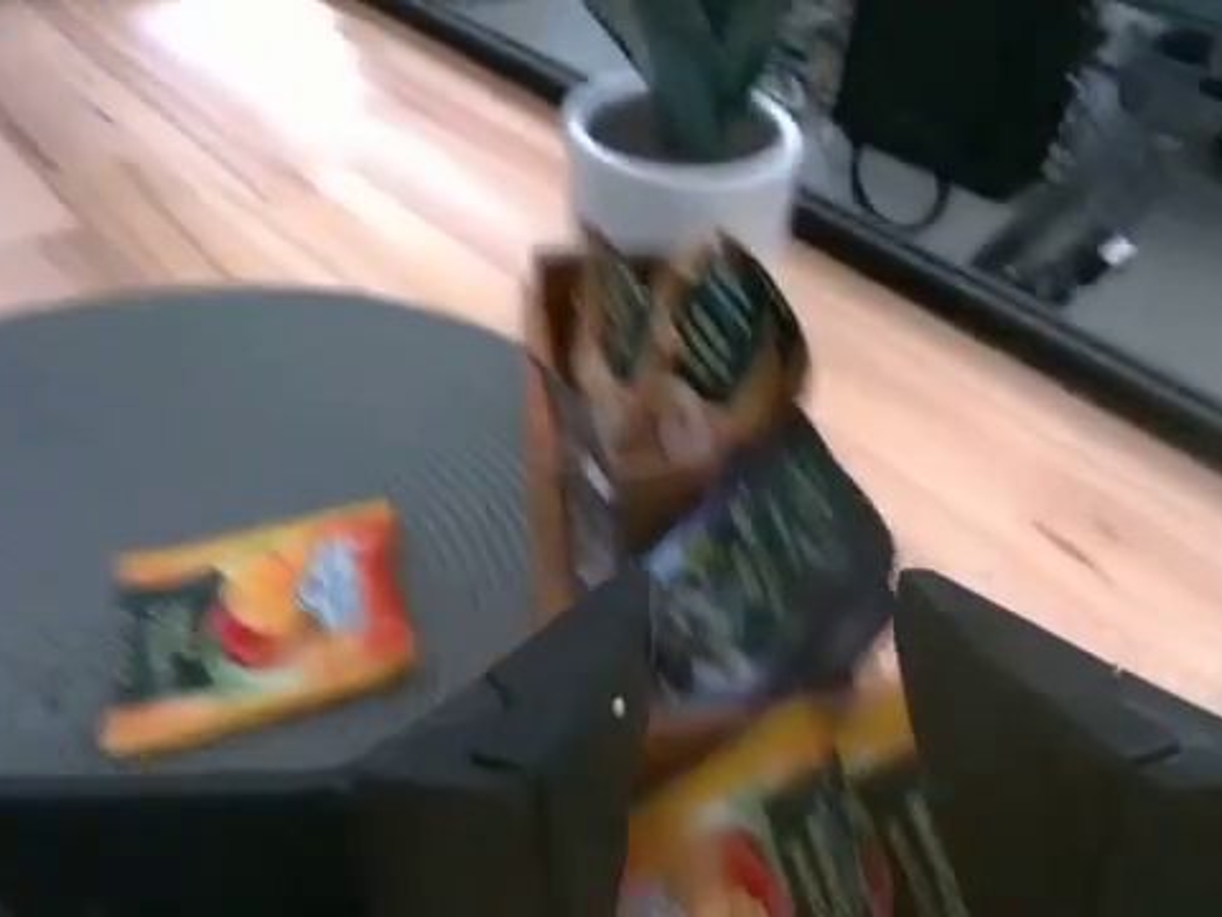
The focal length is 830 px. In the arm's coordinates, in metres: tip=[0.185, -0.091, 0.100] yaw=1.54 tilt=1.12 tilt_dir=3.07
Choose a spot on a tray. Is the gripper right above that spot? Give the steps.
Tray: at (546, 467)
Spot straight below the gripper: (723, 817)
Error right in the image ≈ -0.047 m
Error up in the image ≈ 0.093 m
Image right, in the arm's axes = (cos(yaw), sin(yaw)) = (cos(1.54), sin(1.54)) = (0.031, 1.000)
Image up, in the arm's axes = (-sin(yaw), cos(yaw)) = (-1.000, 0.031)
Move = error right × image right + error up × image up = -0.047 × (0.031, 1.000) + 0.093 × (-1.000, 0.031) = (-0.094, -0.044) m
Target = tip + move = (0.185, -0.091) + (-0.094, -0.044) = (0.091, -0.135) m
Distance to move = √((-0.094)² + (-0.044)²) = 0.104 m
Lined up (within 0.02 m)? 0.104 ≥ 0.02, so no
